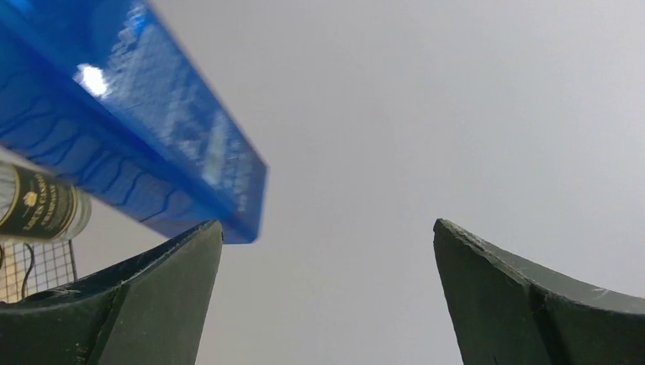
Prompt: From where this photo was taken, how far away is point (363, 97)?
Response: Roughly 503 millimeters.

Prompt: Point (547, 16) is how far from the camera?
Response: About 476 millimeters from the camera.

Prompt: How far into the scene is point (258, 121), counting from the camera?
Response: 526 millimeters or so.

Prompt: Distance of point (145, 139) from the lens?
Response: Looks like 139 millimeters.

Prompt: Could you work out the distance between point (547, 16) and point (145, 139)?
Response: Roughly 538 millimeters in a straight line.

